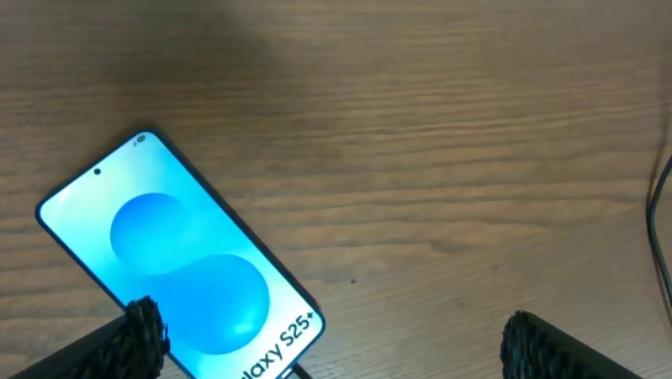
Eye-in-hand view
1. The surface at (387,280) from the surface at (641,126), distance? No need to be exact. Reply in plain English.
I get 28 cm.
2. The surface at (300,33) from the surface at (359,16), distance? No need to be exact. Reply in plain English.
I get 5 cm.
3. The surface at (517,269) from the surface at (453,142), distance? No need to be exact. Reply in plain English.
I get 11 cm.
4. What distance is the surface at (641,126) from the camera at? No need to be exact. Reply in plain English.
About 36 cm from the camera.
5. How much deeper does the surface at (453,142) sit in the image than the surface at (174,38)? No need to be exact. Reply in plain English.
The surface at (453,142) is 5 cm farther back.
6. Work out how far the surface at (359,16) is from the camera's viewpoint. No need to be exact. Reply in plain English.
It's 29 cm away.
